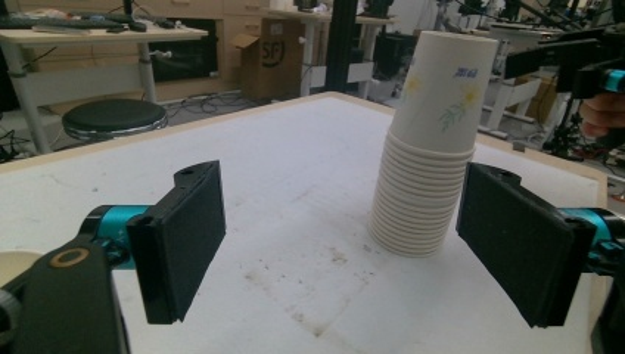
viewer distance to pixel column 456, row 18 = 3670mm
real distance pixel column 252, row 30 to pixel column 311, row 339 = 3016mm
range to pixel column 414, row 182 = 254mm
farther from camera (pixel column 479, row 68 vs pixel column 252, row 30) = Pixel column 252, row 30
